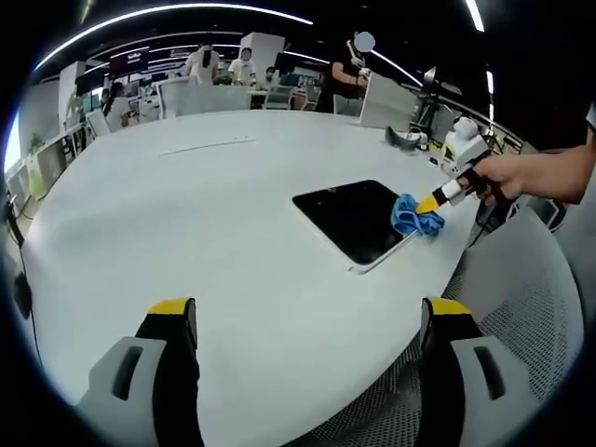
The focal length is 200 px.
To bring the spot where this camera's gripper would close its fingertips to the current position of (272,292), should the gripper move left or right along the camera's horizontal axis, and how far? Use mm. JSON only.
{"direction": "left", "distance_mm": 32}

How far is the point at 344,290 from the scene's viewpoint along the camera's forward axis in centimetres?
21.0

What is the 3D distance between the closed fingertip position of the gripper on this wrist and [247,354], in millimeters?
81

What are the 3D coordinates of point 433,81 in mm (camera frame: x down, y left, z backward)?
(-1689, -1515, -1497)

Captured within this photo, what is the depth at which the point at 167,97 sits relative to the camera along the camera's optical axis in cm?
113.3

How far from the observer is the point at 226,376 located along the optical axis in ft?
0.39

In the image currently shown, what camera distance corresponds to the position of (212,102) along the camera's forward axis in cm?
93.7

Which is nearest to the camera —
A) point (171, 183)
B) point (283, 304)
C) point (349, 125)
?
point (283, 304)

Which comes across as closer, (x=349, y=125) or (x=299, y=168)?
(x=299, y=168)

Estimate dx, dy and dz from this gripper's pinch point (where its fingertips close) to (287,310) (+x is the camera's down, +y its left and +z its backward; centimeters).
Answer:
(3.5, 1.6, -5.7)

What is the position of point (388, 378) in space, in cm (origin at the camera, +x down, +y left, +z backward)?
(14.6, -7.9, -13.2)

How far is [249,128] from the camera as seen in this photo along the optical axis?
2.191 feet

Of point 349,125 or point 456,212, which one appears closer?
point 456,212

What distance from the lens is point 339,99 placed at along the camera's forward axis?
144.9cm

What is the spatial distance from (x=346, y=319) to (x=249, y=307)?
9.9 centimetres

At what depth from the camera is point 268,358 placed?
0.14m

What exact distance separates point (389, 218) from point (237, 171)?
311 millimetres

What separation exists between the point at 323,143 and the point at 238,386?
655 mm

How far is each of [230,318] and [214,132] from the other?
0.65 meters

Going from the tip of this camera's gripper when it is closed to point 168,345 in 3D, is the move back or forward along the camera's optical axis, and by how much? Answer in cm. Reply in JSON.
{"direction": "back", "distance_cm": 6.9}

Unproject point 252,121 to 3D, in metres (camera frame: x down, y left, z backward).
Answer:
(-0.459, 0.237, -0.777)

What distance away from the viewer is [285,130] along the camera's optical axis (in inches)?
27.15

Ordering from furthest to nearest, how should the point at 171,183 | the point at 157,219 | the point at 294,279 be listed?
the point at 171,183, the point at 157,219, the point at 294,279

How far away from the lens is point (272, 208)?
30.3 cm

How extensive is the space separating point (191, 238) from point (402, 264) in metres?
0.29

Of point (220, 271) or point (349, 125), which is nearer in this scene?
point (220, 271)

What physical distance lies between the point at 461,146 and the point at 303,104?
437.4 cm
